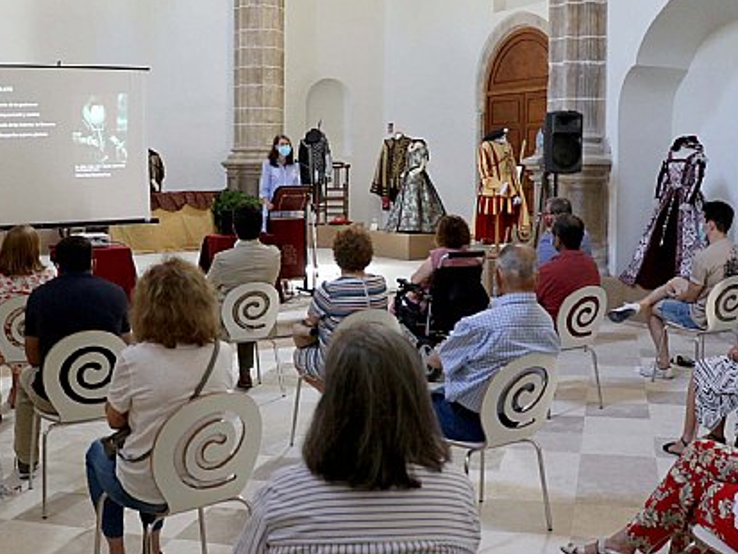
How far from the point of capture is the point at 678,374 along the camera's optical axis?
6532mm

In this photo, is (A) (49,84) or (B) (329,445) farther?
(A) (49,84)

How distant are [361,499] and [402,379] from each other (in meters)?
0.21

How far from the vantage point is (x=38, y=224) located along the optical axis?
8604mm

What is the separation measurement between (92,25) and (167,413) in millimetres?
12592

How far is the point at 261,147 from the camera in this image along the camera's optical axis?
14.1 m

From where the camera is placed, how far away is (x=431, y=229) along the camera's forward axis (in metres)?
12.8

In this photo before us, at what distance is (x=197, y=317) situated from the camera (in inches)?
117

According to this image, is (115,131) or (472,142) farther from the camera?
(472,142)

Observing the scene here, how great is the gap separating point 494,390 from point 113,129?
6.06 m

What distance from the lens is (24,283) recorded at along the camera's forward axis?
491cm

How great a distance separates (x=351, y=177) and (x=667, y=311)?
33.8ft

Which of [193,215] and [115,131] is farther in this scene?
[193,215]

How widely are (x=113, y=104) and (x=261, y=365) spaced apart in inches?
121

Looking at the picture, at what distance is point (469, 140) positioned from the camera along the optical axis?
47.6 feet

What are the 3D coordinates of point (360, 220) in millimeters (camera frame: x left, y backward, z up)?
(134, -15865, 849)

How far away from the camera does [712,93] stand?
33.0 ft

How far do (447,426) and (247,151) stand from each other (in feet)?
35.6

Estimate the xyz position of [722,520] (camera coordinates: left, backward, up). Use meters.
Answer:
(-0.88, -2.56, -0.60)

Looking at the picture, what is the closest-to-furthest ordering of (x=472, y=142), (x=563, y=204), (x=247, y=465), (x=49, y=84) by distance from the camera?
(x=247, y=465) → (x=563, y=204) → (x=49, y=84) → (x=472, y=142)

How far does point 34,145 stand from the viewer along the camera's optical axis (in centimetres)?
845

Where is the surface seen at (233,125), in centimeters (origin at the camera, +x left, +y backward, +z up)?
(193, -1501, 215)

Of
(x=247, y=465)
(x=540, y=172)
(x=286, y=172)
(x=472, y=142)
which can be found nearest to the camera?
(x=247, y=465)
